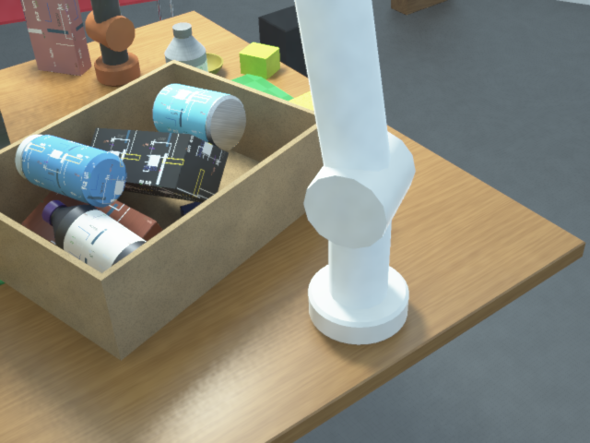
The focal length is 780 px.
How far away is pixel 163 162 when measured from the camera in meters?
0.968

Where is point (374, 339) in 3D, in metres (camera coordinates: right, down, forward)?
(0.089, 0.132, 0.870)

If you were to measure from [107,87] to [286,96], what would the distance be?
325mm

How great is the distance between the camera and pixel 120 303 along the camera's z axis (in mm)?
830

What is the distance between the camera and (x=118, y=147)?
1.035 metres

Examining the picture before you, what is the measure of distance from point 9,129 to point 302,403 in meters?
0.749

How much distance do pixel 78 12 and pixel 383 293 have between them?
0.832 m

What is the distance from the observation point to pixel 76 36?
138.5 cm

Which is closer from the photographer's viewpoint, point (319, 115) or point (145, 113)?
point (319, 115)

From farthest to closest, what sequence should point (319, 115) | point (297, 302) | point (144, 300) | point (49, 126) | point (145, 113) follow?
point (145, 113), point (49, 126), point (297, 302), point (144, 300), point (319, 115)

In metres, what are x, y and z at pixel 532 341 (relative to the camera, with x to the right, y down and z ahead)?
(0.648, 0.326, 2.124)

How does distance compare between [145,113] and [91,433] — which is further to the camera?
[145,113]

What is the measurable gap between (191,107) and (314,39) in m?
0.341

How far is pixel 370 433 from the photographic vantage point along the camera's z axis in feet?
6.242

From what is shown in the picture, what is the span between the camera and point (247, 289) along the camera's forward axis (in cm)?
95.6

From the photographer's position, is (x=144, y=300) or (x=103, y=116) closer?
(x=144, y=300)

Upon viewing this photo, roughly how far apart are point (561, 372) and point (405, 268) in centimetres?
124.1

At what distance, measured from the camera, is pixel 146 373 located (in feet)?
2.804

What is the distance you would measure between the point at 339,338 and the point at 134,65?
732 mm

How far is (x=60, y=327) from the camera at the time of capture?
0.915 metres

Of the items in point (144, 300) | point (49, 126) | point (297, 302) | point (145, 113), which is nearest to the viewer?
point (144, 300)

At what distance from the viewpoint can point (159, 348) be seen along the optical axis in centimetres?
88.3

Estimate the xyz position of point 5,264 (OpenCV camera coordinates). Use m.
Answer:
(-0.352, 0.052, 0.944)
